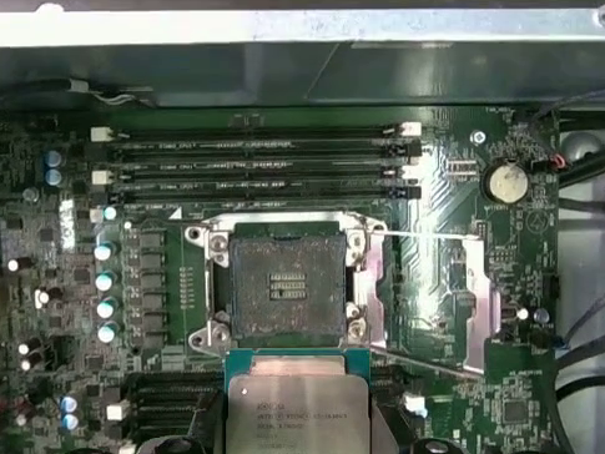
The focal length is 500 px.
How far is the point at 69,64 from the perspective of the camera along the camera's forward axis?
0.538ft

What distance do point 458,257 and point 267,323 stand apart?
10.6 centimetres

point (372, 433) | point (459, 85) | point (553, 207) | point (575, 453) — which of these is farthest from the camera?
point (575, 453)

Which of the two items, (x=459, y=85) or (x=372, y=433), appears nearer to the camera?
(x=372, y=433)

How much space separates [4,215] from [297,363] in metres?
0.179

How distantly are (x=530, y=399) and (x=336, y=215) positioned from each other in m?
0.147

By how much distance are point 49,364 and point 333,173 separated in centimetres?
17.4

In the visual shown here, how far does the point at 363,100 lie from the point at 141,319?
0.158 m

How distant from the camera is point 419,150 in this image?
0.791ft

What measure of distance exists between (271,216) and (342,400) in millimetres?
120

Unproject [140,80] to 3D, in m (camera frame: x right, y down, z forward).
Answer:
(-0.064, -0.058, 0.190)

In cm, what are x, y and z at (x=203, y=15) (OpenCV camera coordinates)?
(-2.0, -4.3, 9.7)

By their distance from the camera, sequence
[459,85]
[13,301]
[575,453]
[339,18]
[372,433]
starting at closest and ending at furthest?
[339,18] → [372,433] → [459,85] → [13,301] → [575,453]

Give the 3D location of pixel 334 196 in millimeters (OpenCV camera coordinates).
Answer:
(16, -16, 254)

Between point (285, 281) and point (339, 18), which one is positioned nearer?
point (339, 18)

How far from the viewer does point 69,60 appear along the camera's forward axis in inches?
6.19

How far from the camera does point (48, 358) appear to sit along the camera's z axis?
0.242 meters

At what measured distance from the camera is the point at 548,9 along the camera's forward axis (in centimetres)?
10.4

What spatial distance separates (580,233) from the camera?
11.31 inches

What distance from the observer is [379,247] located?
0.824 ft

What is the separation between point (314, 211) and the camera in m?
0.254

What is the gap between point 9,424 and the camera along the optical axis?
248mm

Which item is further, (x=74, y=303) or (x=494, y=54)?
(x=74, y=303)
